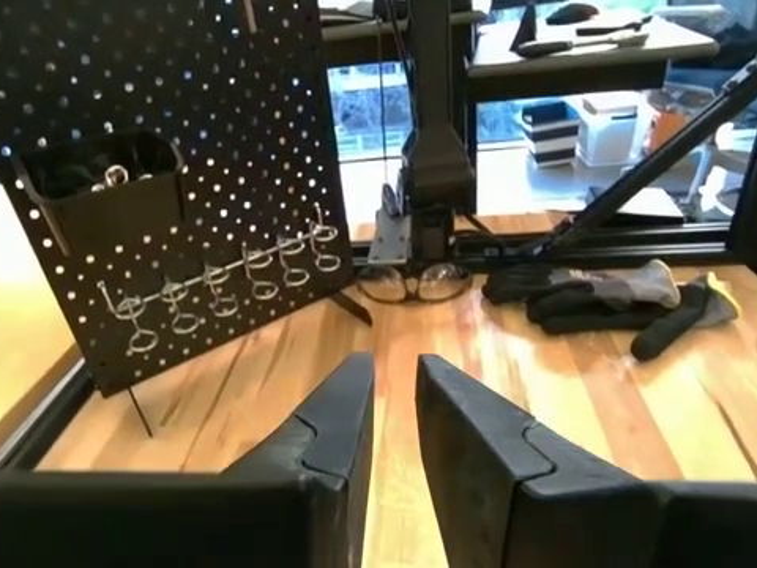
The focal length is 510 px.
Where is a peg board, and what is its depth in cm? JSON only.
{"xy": [197, 71], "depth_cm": 41.9}
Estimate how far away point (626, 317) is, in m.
0.516
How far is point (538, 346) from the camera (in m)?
0.518
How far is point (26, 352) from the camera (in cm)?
64.0
